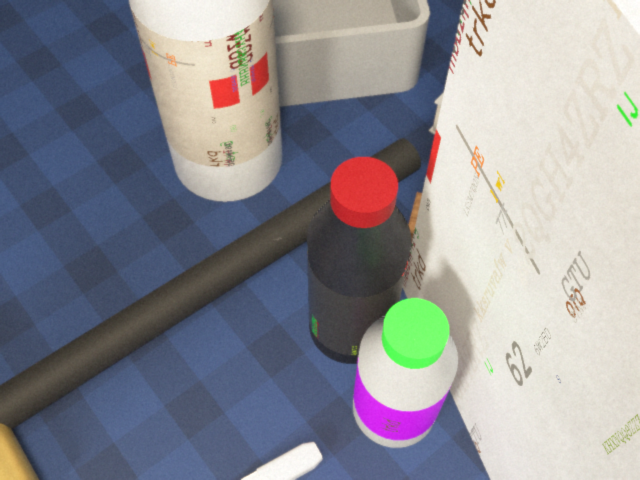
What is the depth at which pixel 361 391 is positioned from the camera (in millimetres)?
401

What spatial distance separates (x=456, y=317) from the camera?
0.41 m

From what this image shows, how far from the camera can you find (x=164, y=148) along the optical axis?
1.791 ft

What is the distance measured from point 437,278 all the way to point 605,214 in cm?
18.4

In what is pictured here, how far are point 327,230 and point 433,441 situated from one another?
155 mm

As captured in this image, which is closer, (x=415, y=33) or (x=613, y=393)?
(x=613, y=393)

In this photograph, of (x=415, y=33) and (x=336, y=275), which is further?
(x=415, y=33)

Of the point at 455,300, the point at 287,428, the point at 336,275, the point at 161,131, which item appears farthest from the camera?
the point at 161,131

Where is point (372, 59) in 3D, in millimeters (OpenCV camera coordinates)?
(36, -125, 537)

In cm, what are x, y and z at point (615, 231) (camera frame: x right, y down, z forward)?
(8.9, -0.3, 23.4)

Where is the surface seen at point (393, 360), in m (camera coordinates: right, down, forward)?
(0.034, 0.056, 0.360)

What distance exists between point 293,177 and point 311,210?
0.168 ft

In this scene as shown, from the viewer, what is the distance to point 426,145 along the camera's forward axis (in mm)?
548

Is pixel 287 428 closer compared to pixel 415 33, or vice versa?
pixel 287 428

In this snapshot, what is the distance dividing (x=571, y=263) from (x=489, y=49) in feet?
0.27

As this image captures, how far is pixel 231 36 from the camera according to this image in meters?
0.40

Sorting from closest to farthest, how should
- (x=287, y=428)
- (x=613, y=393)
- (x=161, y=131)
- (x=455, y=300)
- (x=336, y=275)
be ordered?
1. (x=613, y=393)
2. (x=336, y=275)
3. (x=455, y=300)
4. (x=287, y=428)
5. (x=161, y=131)

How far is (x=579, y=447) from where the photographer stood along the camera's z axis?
0.30 meters

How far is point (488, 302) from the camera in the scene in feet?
1.16

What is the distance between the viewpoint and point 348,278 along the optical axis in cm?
37.2

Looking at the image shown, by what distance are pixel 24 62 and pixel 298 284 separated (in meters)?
0.28

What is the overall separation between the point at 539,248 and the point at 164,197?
0.30 m

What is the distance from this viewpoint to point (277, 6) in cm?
61.2
